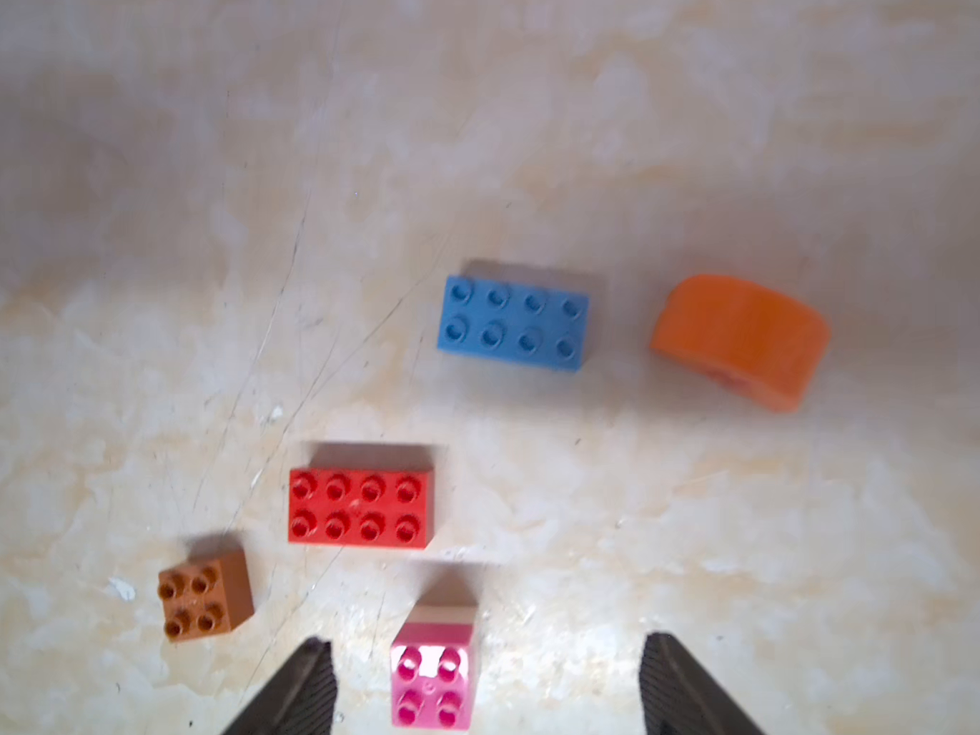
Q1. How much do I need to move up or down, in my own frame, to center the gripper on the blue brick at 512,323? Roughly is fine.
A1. Up by 2 centimeters

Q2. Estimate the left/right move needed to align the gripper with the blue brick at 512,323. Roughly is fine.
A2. Right by 1 centimeter

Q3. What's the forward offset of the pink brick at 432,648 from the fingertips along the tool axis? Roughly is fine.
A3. 7 centimeters

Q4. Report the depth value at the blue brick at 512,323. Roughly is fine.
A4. 21 centimeters

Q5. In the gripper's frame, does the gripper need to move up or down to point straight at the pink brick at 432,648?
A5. Down

